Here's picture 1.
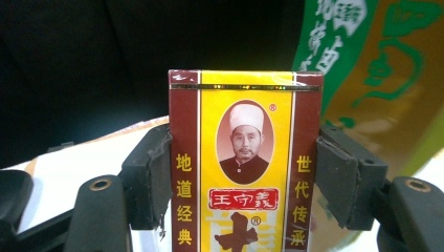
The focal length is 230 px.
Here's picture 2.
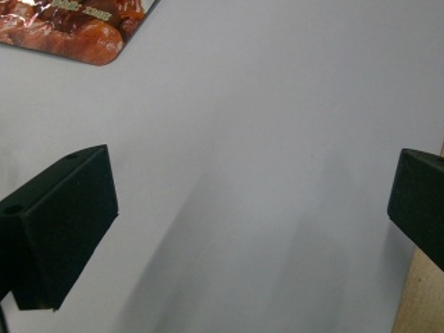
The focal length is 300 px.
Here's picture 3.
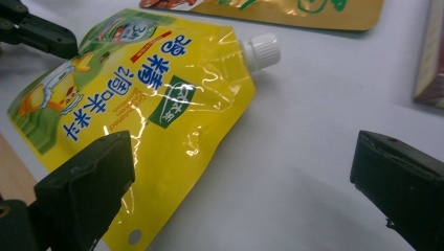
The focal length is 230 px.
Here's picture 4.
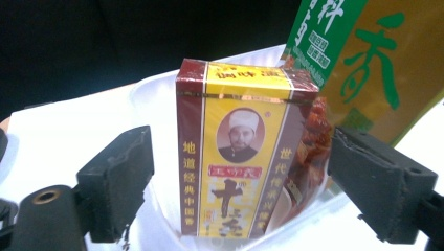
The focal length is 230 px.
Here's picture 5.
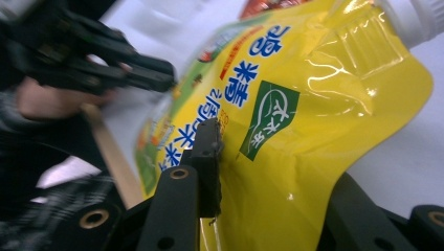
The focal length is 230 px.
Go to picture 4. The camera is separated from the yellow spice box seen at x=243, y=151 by 11cm.
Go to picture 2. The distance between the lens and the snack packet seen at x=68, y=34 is 19cm.
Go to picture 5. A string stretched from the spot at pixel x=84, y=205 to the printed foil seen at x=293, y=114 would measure 32cm.
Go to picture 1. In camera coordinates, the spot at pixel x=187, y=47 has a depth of 113cm.
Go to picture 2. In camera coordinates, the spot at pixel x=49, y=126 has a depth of 16cm.
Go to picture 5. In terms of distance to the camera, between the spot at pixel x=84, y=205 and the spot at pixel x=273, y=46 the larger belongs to the spot at pixel x=84, y=205.
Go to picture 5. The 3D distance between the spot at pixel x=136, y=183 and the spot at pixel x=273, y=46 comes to 18cm.
